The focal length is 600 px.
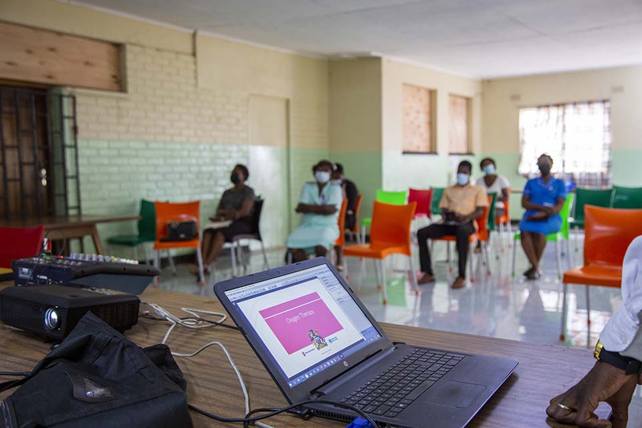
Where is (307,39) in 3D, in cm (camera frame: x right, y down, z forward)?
(-18, -224, 765)

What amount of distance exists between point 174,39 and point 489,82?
680 cm

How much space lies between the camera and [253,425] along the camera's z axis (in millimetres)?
1005

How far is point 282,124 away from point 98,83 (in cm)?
287

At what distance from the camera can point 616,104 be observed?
402 inches

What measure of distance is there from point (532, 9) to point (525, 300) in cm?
320

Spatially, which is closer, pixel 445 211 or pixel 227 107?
pixel 445 211

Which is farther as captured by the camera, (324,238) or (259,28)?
(259,28)

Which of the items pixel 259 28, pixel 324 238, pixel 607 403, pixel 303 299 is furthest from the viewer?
pixel 259 28

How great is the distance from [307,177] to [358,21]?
2805 mm

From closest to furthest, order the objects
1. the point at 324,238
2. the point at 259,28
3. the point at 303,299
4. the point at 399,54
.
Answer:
the point at 303,299, the point at 324,238, the point at 259,28, the point at 399,54

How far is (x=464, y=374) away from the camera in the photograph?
3.79ft

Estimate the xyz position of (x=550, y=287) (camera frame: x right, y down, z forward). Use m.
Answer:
(2.12, 0.68, 5.51)

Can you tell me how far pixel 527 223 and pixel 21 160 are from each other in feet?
16.5

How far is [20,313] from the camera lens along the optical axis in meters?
1.49

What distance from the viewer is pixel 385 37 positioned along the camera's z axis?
24.9 ft

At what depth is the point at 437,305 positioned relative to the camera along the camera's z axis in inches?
192

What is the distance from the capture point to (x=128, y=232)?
6574mm

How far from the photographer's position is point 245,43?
7.79 metres

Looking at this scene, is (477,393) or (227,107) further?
(227,107)

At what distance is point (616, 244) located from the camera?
12.1ft

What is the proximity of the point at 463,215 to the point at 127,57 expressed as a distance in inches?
154

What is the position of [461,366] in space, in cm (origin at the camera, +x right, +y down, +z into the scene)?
(28, 31, 121)
